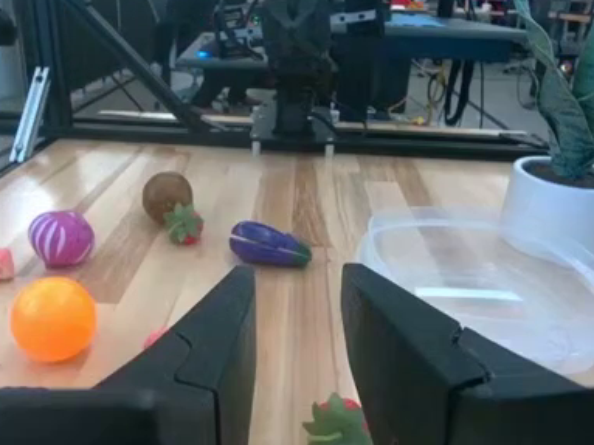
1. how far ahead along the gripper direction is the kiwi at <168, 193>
375 mm
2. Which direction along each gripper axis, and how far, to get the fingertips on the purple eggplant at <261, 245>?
3 mm left, 138 mm down, 301 mm forward
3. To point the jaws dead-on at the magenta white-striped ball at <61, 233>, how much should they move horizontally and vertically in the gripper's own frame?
168 mm left, 117 mm down
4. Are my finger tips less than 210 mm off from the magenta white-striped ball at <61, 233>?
no
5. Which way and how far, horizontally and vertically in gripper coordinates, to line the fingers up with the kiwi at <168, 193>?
95 mm left, 116 mm down
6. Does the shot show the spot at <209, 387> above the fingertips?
no
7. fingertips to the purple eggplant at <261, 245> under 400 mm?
yes
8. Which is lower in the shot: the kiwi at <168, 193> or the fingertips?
the fingertips
